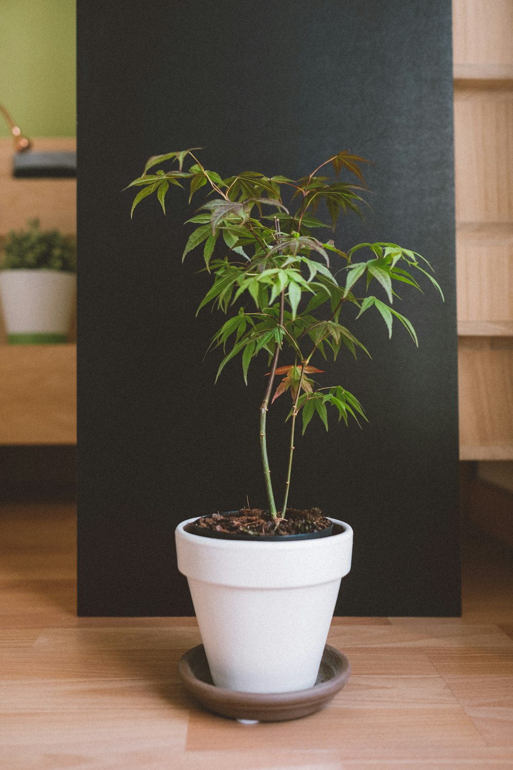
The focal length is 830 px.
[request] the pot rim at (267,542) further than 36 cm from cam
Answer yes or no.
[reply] Yes
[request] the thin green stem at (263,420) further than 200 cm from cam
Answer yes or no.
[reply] No
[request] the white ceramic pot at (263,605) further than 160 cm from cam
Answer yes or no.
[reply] No
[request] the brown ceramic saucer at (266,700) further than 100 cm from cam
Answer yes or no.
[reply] No
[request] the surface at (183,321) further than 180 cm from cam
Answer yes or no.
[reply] No
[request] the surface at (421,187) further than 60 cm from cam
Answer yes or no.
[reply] Yes
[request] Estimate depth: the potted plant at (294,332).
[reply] Around 75.7 cm
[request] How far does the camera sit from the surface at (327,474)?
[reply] Around 93.4 cm
